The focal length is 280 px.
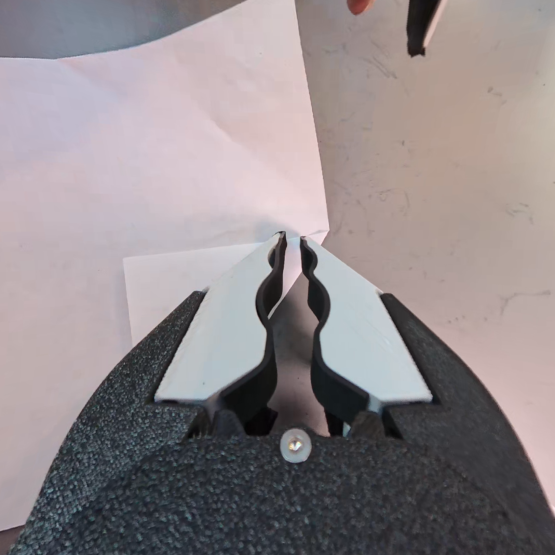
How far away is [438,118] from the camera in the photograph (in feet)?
0.58

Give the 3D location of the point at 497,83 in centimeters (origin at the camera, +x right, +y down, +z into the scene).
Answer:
(16.0, -14.1, 18.6)

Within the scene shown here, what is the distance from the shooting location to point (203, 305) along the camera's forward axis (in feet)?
0.31

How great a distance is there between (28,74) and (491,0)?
315 millimetres

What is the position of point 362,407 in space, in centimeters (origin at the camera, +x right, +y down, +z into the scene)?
(2.0, 3.1, 6.5)

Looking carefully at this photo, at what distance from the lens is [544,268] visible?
0.17 meters

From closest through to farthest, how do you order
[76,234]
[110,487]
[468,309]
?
[110,487] < [76,234] < [468,309]

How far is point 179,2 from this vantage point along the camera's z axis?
0.16 metres

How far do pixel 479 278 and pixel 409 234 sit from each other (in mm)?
54

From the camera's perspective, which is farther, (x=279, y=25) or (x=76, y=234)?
(x=279, y=25)

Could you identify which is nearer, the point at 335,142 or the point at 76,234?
the point at 76,234

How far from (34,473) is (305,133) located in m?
0.21

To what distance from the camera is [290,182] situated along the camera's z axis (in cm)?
15.9

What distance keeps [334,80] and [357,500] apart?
0.677 feet

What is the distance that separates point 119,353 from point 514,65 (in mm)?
324

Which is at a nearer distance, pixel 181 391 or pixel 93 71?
pixel 181 391

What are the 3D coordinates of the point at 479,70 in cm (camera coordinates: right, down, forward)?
(14.7, -15.0, 18.5)

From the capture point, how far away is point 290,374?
0.481 feet

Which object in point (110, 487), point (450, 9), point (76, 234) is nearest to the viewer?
point (110, 487)

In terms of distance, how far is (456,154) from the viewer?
17.5 centimetres

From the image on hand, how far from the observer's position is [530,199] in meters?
0.18

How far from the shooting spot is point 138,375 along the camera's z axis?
0.07 m

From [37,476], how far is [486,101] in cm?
33.4
